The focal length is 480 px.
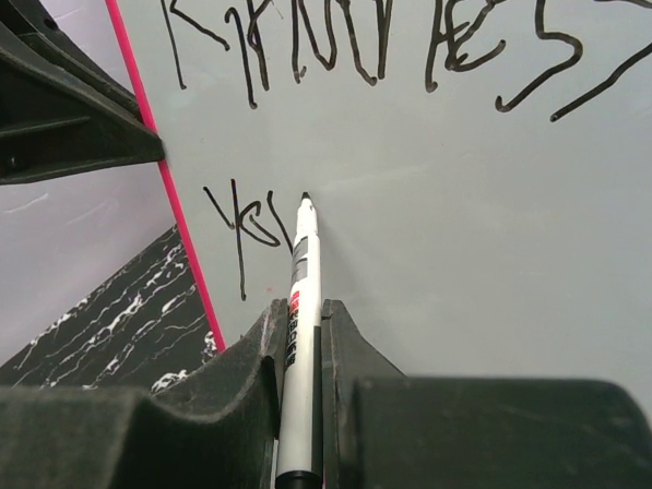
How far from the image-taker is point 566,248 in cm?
17.2

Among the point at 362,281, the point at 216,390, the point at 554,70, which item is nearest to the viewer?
the point at 216,390

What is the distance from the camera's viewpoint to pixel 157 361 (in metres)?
0.567

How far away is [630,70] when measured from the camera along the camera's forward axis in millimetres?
141

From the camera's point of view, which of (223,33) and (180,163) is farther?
(180,163)

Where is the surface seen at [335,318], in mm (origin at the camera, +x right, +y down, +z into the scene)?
(3, 19, 121)

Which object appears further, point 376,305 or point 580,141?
point 376,305

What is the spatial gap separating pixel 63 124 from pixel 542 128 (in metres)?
0.205

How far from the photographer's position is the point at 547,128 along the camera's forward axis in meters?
0.158

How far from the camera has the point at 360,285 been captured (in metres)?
0.218

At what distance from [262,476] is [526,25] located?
14.7 cm

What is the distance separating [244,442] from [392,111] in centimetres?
14.1

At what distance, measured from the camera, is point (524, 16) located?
0.146 m

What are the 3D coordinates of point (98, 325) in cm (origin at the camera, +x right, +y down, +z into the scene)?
(-31.2, 11.2, 64.7)

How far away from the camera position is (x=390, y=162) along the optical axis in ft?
0.610

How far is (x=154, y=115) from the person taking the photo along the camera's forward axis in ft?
0.732

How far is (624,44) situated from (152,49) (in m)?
0.179

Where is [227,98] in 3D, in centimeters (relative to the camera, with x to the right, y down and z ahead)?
(-4.2, -6.2, 20.3)

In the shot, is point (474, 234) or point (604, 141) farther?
point (474, 234)

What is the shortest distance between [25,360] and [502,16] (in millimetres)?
706

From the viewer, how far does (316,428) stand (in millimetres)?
94

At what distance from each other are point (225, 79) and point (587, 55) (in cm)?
13.4

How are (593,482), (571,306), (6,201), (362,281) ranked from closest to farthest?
(593,482) → (571,306) → (362,281) → (6,201)
